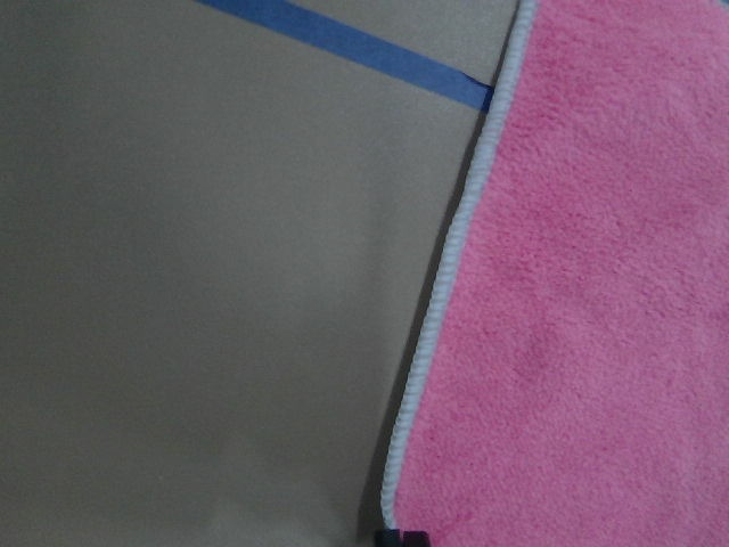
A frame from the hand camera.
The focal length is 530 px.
How far away from the viewer does the surface at (606, 121) sit, in centimetres?
18.8 centimeters.
I want to know how far the surface at (194, 465) is from the camera. Answer in centimetres.
The camera is 15.2 centimeters from the surface at (194, 465).
depth of the surface at (341, 343)
Answer in centimetres.
The depth is 16.3 centimeters.
What is the depth value of the surface at (311, 501), in centimetres?
It's roughly 16.1 centimeters from the lens.
